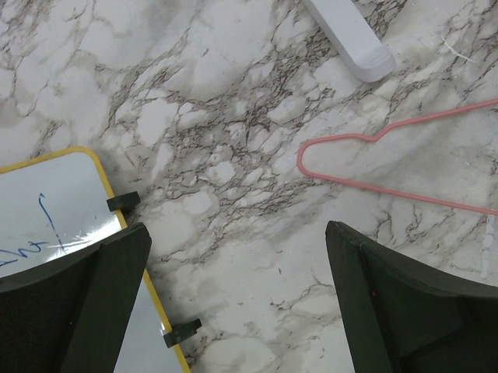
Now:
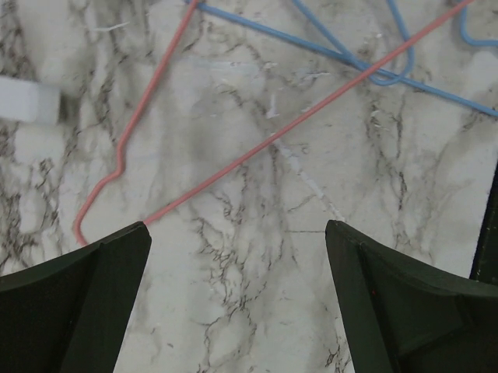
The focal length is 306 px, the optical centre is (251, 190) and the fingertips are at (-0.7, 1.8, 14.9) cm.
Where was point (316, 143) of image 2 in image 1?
out of view
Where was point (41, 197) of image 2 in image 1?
[303, 107]
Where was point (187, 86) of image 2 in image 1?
[469, 131]
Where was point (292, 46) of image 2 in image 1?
out of view
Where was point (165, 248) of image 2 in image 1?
[345, 209]
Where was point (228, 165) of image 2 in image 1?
[444, 200]
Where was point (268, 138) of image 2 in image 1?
[487, 209]
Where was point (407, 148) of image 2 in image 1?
out of view
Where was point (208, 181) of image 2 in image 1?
[420, 198]
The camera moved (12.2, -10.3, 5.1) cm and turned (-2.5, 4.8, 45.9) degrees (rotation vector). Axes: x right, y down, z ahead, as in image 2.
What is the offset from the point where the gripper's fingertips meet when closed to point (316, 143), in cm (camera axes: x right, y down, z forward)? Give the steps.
In image 1: out of view, so can't triangulate
Estimated depth ≈ 23.3 cm
Right of the camera = (x − centre x) × depth / focal length = (316 − 251) × 23.3 / 306 = 4.9 cm
Down from the camera = (y − centre y) × depth / focal length = (143 − 190) × 23.3 / 306 = -3.6 cm
Offset = (right, down, depth) − fingertips = (4.9, -3.6, 23.3) − (-0.7, 1.8, 14.9) = (5.6, -5.4, 8.4) cm
Would the fingertips close on that exact spot? no
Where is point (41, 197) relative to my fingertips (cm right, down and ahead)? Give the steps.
In image 1: (303, 107)
Lens distortion: small
With the camera's turn undone = (303, 107) rotated by (2.5, -4.8, -45.9) degrees = (199, 91)
Disparity in x = 199 − 41 = 158 px
Pixels from centre = 199 − 251 = -52 px
Depth = (focal length × move right − pixels from centre × move ahead) / disparity = (306 × 12.2 − (-52) × 5.1) / 158 = (3733.2 − (-265.2)) / 158 = 3998.4 / 158 = 25.3 cm
Right of the camera ≈ -17.6 cm
Down from the camera ≈ 0.6 cm
Offset = (right, down, depth) − fingertips = (-17.6, 0.6, 25.3) − (-0.7, 1.8, 14.9) = (-16.9, -1.2, 10.4) cm
Would the fingertips close on that exact spot? no
